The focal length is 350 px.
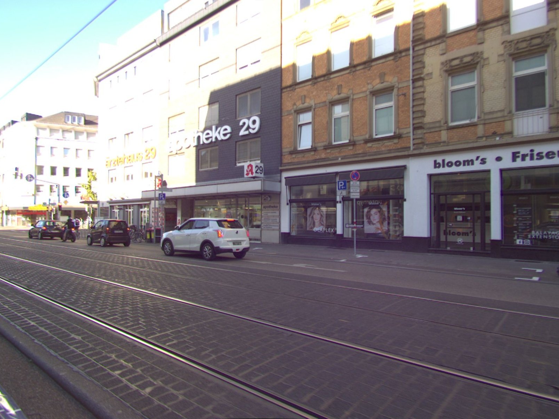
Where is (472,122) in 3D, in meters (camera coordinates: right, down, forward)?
(7.64, -3.36, 14.27)

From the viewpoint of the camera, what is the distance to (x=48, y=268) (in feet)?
31.7

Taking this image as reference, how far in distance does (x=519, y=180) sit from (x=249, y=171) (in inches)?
510

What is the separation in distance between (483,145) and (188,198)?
675 inches

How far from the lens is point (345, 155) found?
707 inches

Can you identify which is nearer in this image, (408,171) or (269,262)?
(269,262)

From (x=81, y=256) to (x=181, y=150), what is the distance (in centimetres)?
1457

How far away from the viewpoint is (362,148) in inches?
684

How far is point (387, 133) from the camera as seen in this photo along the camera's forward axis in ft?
55.3

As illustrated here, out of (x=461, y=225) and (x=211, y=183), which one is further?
(x=211, y=183)

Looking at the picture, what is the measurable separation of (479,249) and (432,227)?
3.26m

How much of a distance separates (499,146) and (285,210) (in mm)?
10635

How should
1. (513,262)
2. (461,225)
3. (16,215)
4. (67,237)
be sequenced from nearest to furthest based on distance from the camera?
1. (513,262)
2. (461,225)
3. (67,237)
4. (16,215)

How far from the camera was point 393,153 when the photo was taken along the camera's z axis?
642 inches

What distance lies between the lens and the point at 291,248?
61.6ft

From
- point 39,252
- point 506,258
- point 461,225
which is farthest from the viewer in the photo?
point 461,225

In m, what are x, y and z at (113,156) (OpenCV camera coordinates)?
(-16.57, -5.12, 33.92)

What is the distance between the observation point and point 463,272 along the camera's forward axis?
10928 millimetres

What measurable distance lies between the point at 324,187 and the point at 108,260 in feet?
38.4

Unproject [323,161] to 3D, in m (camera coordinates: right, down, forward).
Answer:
(2.33, -2.48, 18.67)

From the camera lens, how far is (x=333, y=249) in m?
17.6

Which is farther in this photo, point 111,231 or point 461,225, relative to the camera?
point 111,231

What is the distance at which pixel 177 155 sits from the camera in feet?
88.6
